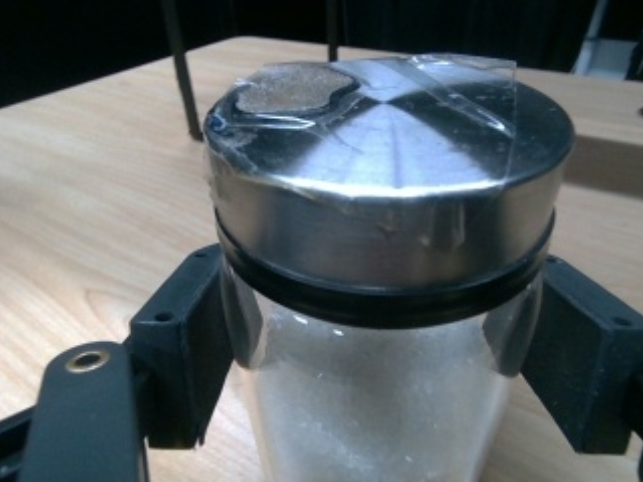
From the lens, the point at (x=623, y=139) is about 362mm away.
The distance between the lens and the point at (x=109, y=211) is 310mm.
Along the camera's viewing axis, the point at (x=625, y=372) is 67mm out.
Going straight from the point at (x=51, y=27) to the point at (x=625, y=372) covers 1303mm.
